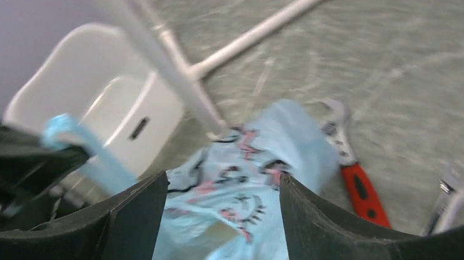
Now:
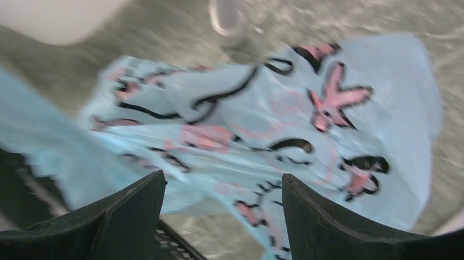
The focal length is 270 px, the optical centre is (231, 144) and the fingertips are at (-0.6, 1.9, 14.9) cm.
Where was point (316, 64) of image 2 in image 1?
[240, 130]
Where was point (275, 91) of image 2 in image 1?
[221, 150]
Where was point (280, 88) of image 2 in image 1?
[222, 148]
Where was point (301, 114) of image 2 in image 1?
[234, 155]
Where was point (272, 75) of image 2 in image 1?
[218, 144]
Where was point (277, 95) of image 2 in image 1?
[222, 151]
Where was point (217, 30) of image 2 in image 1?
[213, 138]
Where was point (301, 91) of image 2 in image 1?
[233, 145]
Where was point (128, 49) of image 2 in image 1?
[169, 169]
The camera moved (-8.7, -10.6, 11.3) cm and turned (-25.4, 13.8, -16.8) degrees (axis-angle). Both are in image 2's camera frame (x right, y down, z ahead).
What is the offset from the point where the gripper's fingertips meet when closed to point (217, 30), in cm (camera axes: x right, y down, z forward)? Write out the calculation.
In image 1: (213, 138)
Lens distortion: small
Corrected for the turn = (213, 138) rotated by (25.4, -13.8, 16.8) degrees = (161, -11)
Parallax in x = 161 − 217 = -56 px
Pixels from centre = 161 − 231 = -70 px
Depth = (focal length × move right − pixels from centre × move ahead) ÷ parallax = (270 × (-8.7) − (-70) × 11.3) ÷ (-56) = (-2349 − (-791)) ÷ (-56) = -1558 ÷ (-56) = 27.8 cm
Right of the camera = (x − centre x) × depth ÷ focal length = (217 − 231) × 27.8 ÷ 270 = -1.4 cm
Down from the camera = (y − centre y) × depth ÷ focal length = (30 − 144) × 27.8 ÷ 270 = -11.7 cm
From the fingertips = (right, down, depth) − fingertips = (-1.4, -11.7, 27.8) − (-0.6, 1.9, 14.9) = (-0.8, -13.6, 12.9) cm
Between the fingers? no
